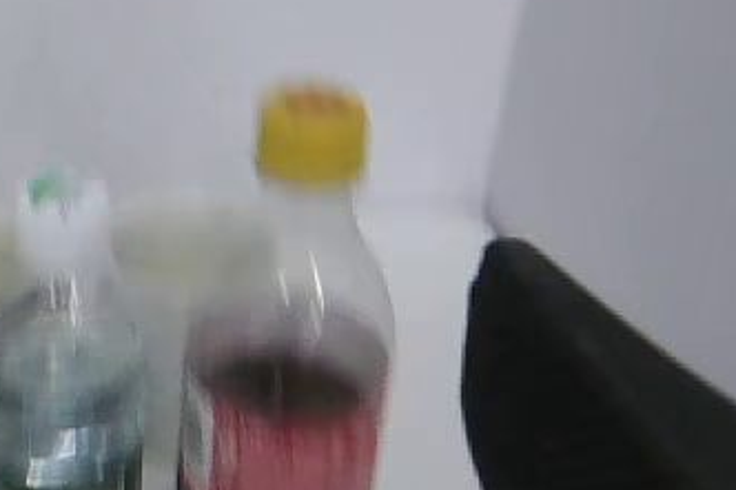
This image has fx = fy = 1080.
Prompt: For the cola bottle at <282, 433>, what's the left/right correction for the gripper?
Response: About 0.9 in right.

Prompt: In the wrist camera, up or down from the end effector centerline, how far is the cola bottle at <282, 433>?
Response: Offset is 5.2 in down.

Prompt: If the gripper moves 3 in in the direction it points, is it still short of the cola bottle at <282, 433>, or not? Return a boolean.
Response: true

